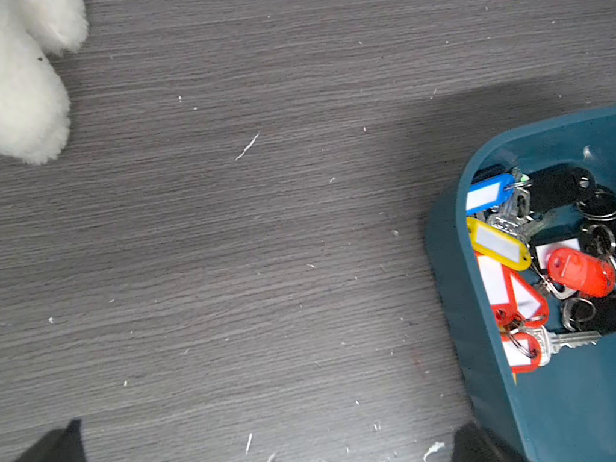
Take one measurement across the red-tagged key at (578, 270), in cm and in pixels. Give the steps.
Real span ≈ 4.9 cm
Opposite edges: (548, 258), (614, 286)
Span in the image = √((614 − 548)² + (286 − 258)²) = 72 px
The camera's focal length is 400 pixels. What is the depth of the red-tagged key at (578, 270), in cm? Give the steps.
Distance = focal length × real span ÷ span in the image = 400 × 4.9 ÷ 72 = 27.2 cm
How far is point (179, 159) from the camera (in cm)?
27.1
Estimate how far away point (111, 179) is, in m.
0.265
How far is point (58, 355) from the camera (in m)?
0.242
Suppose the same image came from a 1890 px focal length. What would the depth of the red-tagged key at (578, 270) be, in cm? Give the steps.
Distance = focal length × real span ÷ span in the image = 1890 × 4.9 ÷ 72 = 128.6 cm
